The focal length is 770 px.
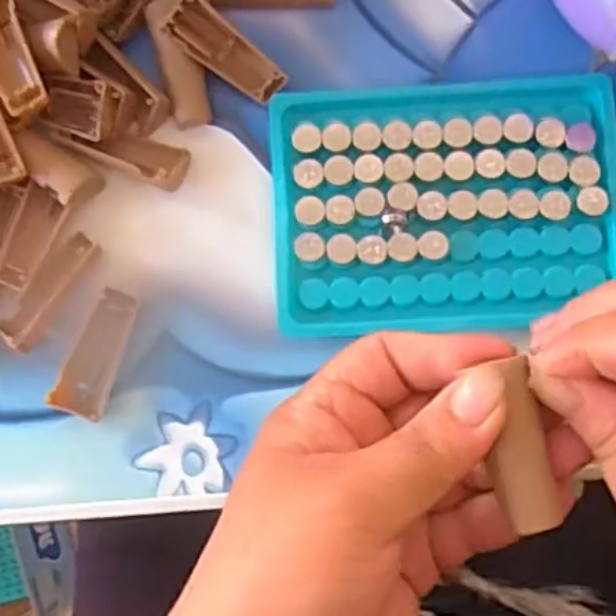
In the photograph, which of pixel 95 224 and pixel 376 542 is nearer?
pixel 376 542

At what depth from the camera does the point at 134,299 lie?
29.9cm

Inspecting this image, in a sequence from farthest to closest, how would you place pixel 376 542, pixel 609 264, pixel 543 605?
pixel 609 264
pixel 543 605
pixel 376 542

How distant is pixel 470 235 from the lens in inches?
11.62

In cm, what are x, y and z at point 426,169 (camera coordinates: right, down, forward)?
(4.5, -5.3, 29.3)

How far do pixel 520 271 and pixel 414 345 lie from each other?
7.1 cm

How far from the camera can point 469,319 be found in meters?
0.293

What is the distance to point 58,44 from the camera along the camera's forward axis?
28.5 cm

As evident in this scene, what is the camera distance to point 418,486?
8.36 inches

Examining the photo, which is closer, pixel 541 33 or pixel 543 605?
pixel 543 605

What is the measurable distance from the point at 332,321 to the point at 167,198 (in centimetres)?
8.2

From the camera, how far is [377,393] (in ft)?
0.804

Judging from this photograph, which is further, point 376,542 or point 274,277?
point 274,277

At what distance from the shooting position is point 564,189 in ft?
0.952

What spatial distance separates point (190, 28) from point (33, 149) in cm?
7.6

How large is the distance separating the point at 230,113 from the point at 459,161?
0.093 meters

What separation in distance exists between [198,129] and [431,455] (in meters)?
0.165

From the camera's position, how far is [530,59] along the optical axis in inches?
11.92

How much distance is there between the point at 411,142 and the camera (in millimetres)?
295

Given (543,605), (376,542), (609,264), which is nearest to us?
(376,542)

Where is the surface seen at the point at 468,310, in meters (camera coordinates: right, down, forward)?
(0.061, 0.001, 0.294)

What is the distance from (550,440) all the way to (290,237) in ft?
0.397

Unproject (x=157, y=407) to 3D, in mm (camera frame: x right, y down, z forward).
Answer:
(-58, 38, 299)
